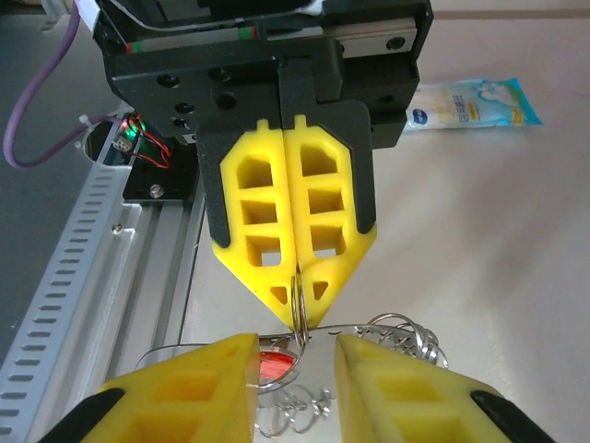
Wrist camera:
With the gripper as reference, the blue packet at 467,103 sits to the right.
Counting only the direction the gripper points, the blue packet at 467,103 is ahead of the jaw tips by 360 millimetres.
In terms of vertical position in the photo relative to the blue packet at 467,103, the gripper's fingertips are further down.
